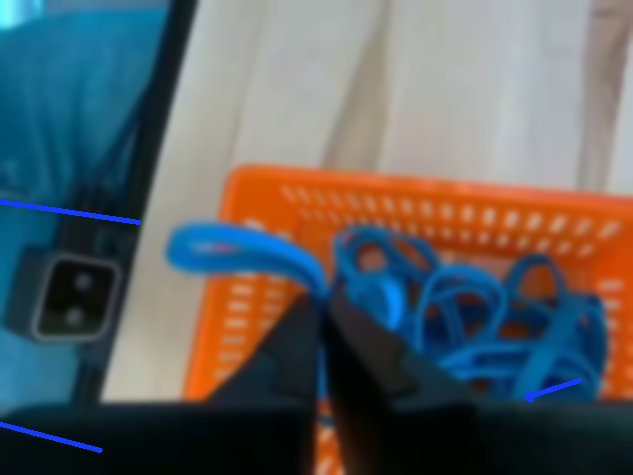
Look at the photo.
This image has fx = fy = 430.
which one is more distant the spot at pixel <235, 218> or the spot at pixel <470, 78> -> It would be the spot at pixel <470, 78>.
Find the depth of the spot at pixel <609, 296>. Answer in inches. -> The depth is 6.3 inches.
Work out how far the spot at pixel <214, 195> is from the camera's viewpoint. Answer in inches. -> Somewhere near 9.2 inches.
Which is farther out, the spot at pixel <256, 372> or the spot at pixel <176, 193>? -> It would be the spot at pixel <176, 193>.
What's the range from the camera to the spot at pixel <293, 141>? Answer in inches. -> I'd estimate 8.8 inches.
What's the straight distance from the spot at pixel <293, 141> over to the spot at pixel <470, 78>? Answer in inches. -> Around 3.5 inches.
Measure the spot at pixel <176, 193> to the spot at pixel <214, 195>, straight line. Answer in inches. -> I get 1.0 inches.
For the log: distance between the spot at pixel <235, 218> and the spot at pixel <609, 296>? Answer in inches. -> About 5.5 inches apart.
